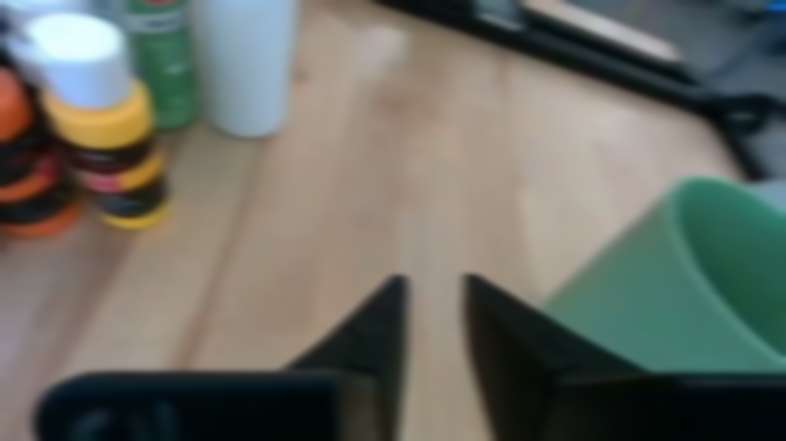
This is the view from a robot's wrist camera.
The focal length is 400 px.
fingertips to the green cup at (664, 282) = 8.8 cm
